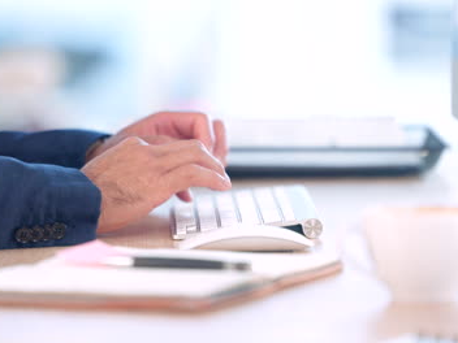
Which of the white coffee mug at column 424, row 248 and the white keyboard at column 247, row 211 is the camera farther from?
white keyboard
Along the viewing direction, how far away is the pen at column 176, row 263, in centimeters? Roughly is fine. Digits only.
105
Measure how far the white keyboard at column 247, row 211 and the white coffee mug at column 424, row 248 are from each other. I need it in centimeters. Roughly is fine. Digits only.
31
